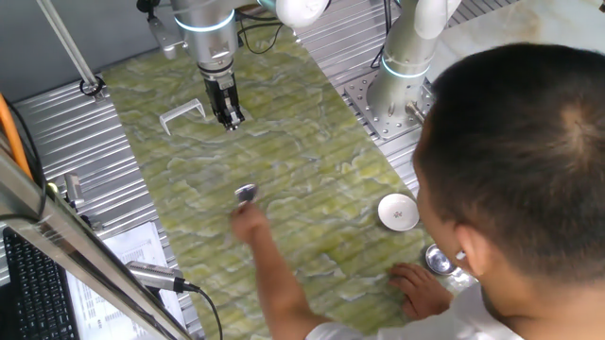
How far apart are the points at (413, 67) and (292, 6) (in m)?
0.52
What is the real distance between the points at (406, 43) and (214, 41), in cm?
49.4
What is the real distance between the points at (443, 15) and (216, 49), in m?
0.52
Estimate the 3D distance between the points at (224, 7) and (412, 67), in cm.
54.9
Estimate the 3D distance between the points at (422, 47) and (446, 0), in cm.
13.3
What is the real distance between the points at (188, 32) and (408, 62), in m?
0.57
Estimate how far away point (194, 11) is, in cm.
68.8
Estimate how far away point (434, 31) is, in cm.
99.3
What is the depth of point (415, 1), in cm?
91.8
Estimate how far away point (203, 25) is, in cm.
71.0
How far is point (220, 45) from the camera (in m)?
0.76
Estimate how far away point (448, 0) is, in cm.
92.0
